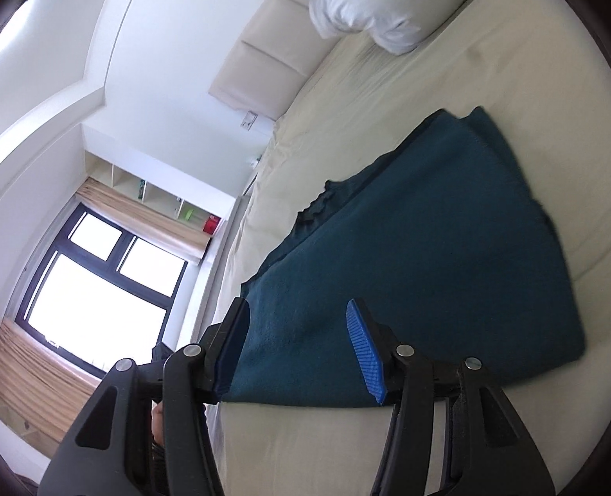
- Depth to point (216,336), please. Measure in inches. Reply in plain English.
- Point (216,336) sits 3.3in from the camera.
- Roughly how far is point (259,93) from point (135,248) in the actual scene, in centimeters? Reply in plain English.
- Between point (259,93) and point (135,248), the distance is 213.4cm.
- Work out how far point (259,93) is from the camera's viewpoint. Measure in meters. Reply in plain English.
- Seen from the camera, point (259,93) lies at a depth of 1.592m.
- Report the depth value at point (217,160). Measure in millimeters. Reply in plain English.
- Seen from the camera, point (217,160) lies at a depth of 2096mm.
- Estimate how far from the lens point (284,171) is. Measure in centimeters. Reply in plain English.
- The camera is separated from point (284,171) by 73.6cm.
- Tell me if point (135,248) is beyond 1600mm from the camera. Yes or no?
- yes
